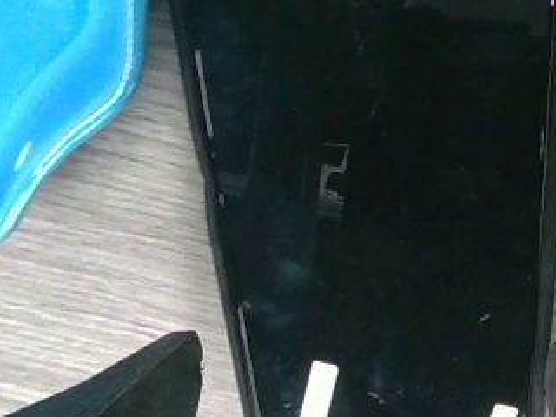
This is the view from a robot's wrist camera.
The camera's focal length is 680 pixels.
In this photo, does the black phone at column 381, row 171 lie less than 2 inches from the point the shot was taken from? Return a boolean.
False
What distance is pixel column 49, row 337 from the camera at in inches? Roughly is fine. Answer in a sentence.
I'd say 8 inches.
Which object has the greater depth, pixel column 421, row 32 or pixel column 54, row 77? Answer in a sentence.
My answer is pixel column 54, row 77.
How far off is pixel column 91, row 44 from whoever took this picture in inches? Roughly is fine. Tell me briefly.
About 6 inches.
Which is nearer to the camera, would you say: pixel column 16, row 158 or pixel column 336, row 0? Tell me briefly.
Should be pixel column 336, row 0.
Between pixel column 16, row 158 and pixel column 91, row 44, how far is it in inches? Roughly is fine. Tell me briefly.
Estimated: 1 inch.
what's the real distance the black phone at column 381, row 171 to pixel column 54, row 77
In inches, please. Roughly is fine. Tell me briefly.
About 3 inches apart.
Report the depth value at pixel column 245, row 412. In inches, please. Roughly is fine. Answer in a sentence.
Pixel column 245, row 412 sits about 7 inches away.
